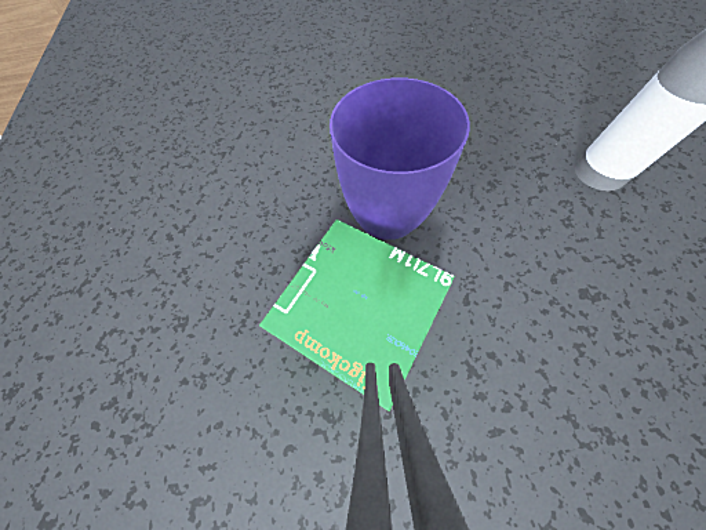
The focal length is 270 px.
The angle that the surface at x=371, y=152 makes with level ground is 81 deg.
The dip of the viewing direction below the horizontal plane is 65 deg.
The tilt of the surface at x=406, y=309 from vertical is 90 deg.
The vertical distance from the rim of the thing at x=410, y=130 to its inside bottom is 9.0 centimetres.
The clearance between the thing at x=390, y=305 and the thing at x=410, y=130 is 1.6 centimetres.
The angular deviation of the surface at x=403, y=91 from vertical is 0 deg.
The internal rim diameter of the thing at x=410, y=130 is 7.9 centimetres.
